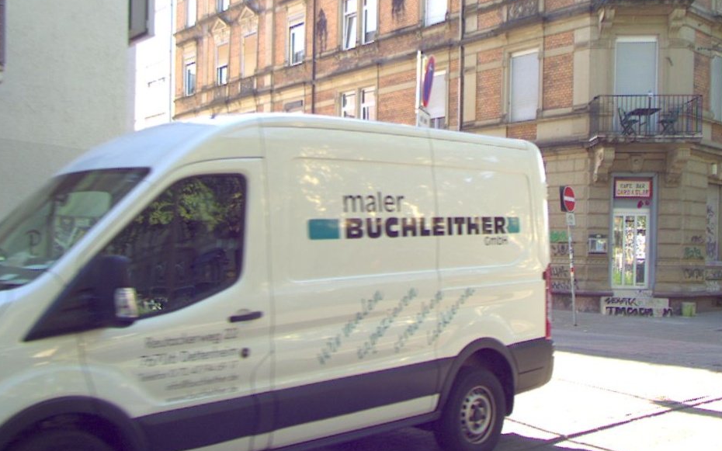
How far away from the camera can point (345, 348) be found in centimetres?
497

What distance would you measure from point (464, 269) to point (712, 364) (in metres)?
7.39

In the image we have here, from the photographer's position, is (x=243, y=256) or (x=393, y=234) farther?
(x=393, y=234)

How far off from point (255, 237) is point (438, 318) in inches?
66.4

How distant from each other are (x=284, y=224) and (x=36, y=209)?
5.83 feet

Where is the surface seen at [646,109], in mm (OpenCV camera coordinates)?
(7768, -3046, 21667)

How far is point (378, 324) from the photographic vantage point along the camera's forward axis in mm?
5185

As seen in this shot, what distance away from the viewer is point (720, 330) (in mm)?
16862

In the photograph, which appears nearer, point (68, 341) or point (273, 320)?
point (68, 341)

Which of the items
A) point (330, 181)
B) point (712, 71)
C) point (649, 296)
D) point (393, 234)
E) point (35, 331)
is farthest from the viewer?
point (712, 71)

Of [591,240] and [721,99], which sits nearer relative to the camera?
[591,240]

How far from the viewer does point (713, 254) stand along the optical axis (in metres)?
23.7

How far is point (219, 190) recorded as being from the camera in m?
5.03

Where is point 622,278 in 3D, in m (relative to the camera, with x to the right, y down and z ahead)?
(7.38, 1.45, 22.25)

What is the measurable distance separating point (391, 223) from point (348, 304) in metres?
0.62

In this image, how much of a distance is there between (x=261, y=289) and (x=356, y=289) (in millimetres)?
747

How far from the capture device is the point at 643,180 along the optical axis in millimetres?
22508

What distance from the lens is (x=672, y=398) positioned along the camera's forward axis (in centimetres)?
859

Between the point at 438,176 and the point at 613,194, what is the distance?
17524 mm

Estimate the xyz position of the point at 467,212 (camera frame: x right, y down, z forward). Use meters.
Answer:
(0.80, -0.10, 5.88)

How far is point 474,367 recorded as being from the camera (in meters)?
5.90

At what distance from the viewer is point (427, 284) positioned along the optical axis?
5.51m

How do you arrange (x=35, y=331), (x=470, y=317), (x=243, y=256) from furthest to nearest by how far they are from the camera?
1. (x=470, y=317)
2. (x=243, y=256)
3. (x=35, y=331)
